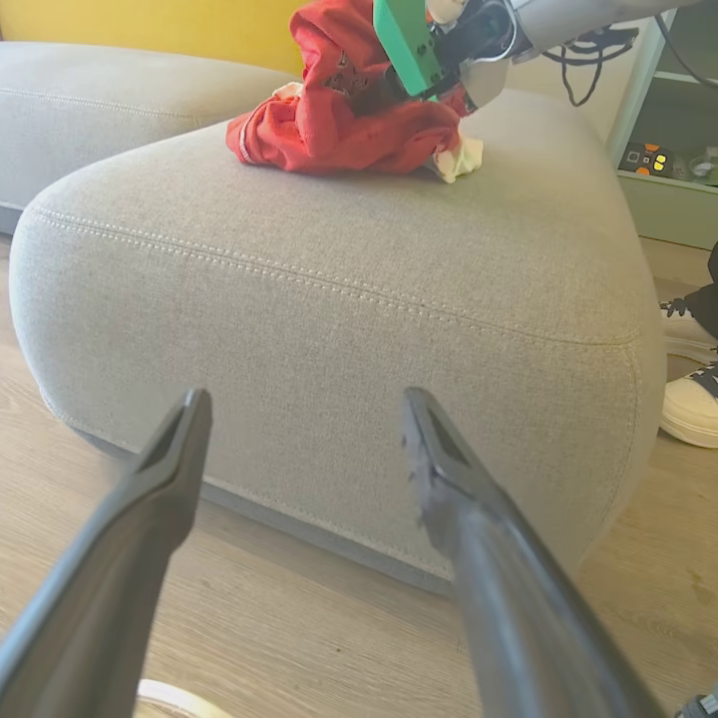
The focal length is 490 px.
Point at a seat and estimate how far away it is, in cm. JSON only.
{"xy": [332, 298], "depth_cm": 33.1}
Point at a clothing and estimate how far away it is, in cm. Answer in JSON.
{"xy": [332, 135], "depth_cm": 37.8}
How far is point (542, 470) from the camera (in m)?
0.32
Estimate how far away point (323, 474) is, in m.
0.39
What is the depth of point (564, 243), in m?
0.35
